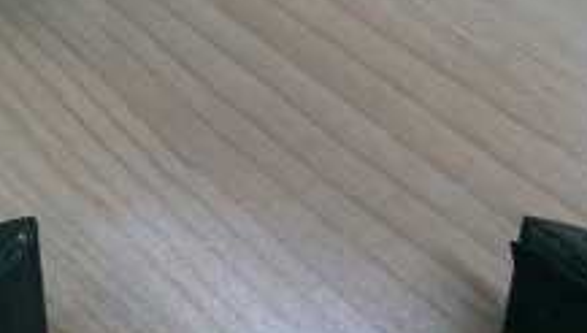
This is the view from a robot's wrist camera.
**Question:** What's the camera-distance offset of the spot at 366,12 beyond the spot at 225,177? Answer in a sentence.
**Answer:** The extra depth of the spot at 366,12 over the spot at 225,177 is 1.1 in.

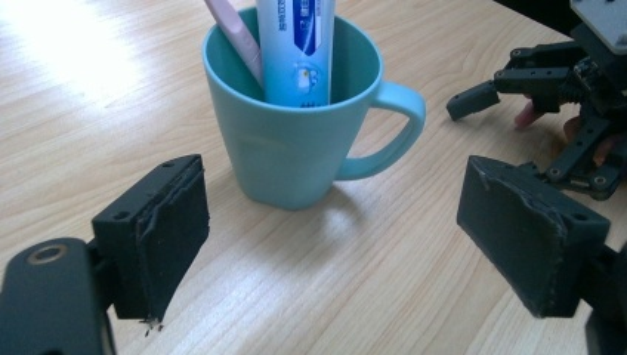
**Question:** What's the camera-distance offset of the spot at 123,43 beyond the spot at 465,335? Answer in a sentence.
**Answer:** The extra depth of the spot at 123,43 over the spot at 465,335 is 4.4 in.

